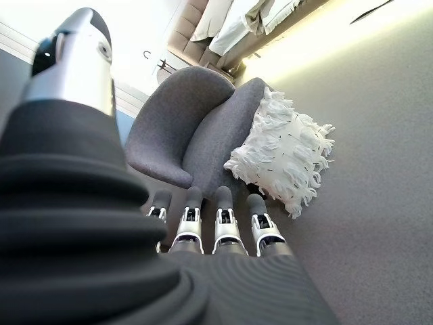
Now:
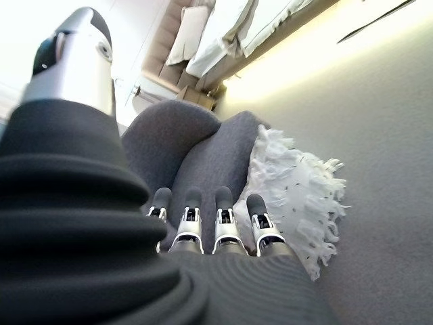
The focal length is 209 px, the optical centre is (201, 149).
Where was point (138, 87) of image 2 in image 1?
[163, 60]
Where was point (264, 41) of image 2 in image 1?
[285, 19]
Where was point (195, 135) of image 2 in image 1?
[211, 100]
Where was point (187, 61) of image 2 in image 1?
[211, 38]
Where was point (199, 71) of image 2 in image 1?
[221, 49]
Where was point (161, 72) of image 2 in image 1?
[185, 48]
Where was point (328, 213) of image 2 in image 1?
[314, 164]
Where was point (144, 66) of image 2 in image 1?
[170, 41]
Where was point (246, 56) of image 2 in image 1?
[267, 33]
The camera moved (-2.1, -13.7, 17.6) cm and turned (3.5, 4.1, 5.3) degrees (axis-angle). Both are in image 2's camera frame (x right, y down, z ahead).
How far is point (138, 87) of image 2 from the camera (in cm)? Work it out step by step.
In image 1: (163, 60)
Lens distortion: small
Without the rotation = (163, 60) rotated by (-3.5, -4.1, -5.3) degrees = (141, 78)
Disparity in y = 78 − 87 = -9 px, too small to triangulate
Estimated depth ≈ 218.0 cm
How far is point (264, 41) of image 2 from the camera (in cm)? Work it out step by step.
In image 1: (285, 19)
Lens distortion: small
Without the rotation = (285, 19) rotated by (-3.5, -4.1, -5.3) degrees = (255, 33)
Disparity in x = 255 − 264 = -9 px, too small to triangulate
Estimated depth ≈ 130.0 cm
